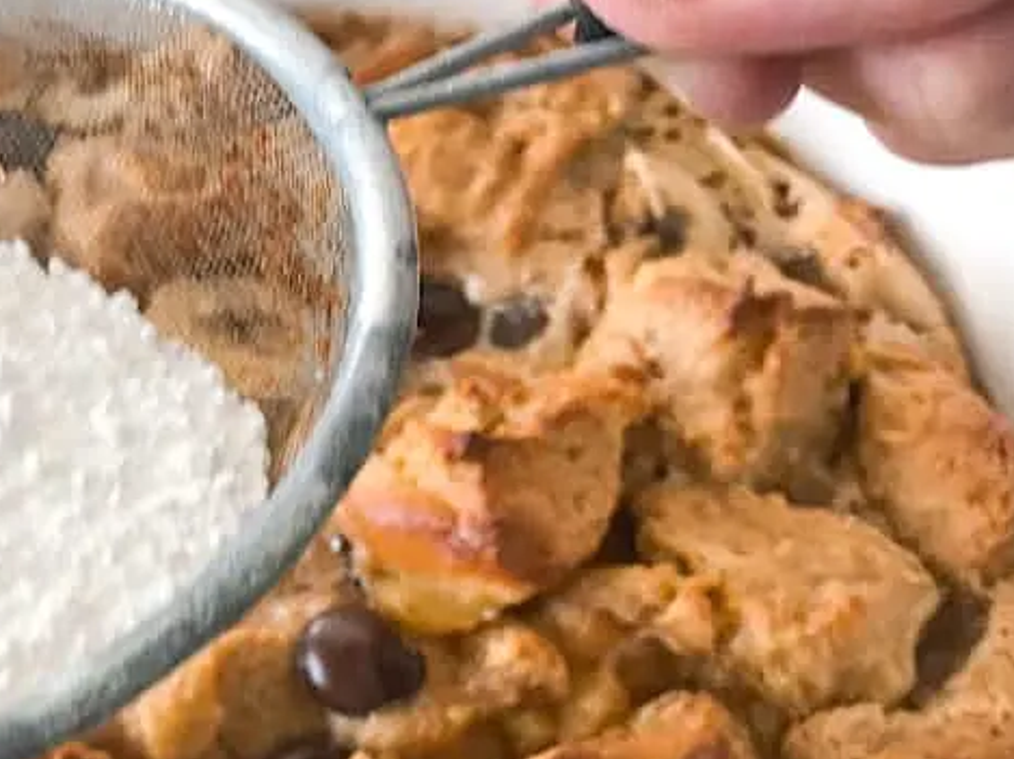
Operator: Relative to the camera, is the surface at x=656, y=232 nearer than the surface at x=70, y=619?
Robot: nope
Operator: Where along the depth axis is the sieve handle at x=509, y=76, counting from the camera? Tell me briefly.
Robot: About 0.323 meters.
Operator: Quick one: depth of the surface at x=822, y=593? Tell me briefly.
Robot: I'd estimate 0.354 meters.
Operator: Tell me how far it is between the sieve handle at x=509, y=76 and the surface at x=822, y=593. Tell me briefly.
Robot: 0.069 meters or so.
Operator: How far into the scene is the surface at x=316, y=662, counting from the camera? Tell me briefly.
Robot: Approximately 0.346 meters.
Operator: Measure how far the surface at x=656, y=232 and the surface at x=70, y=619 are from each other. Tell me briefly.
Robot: 0.112 meters or so.
